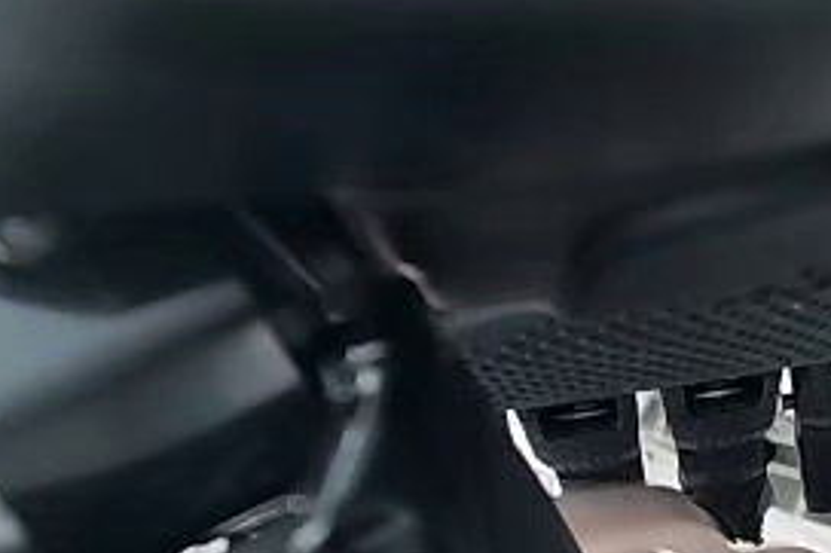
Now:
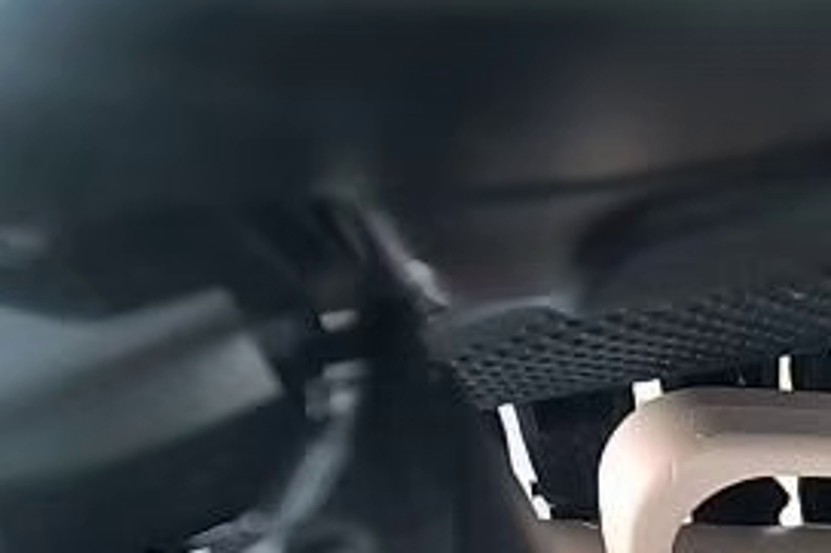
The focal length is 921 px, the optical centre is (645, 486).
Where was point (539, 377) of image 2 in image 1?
on the gripper
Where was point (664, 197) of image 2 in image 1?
on the gripper
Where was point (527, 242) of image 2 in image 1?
on the gripper
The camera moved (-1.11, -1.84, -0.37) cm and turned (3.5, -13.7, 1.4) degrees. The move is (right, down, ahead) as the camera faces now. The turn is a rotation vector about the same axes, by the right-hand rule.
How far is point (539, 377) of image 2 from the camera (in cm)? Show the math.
Match in image 1: it moves with the camera, so can't triangulate
Estimated depth: about 9.0 cm
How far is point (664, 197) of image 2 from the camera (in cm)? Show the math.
Match in image 1: it moves with the camera, so can't triangulate
Estimated depth: about 6.4 cm
